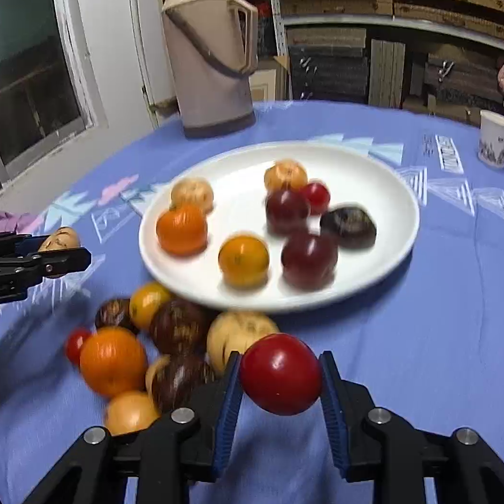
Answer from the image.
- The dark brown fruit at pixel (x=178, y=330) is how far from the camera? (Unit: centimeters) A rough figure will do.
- Estimated at 18 centimeters.
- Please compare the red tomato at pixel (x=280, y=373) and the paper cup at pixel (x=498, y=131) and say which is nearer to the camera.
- The red tomato, by the look of it.
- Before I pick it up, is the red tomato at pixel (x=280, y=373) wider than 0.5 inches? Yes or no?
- Yes
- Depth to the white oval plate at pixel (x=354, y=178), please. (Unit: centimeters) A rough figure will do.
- The camera is 30 centimeters from the white oval plate at pixel (x=354, y=178).
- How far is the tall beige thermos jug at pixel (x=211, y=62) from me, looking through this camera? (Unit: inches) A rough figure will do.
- The tall beige thermos jug at pixel (x=211, y=62) sits about 15 inches away.
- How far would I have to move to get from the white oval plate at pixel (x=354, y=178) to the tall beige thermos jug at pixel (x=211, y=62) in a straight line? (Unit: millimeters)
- That's roughly 350 millimeters.
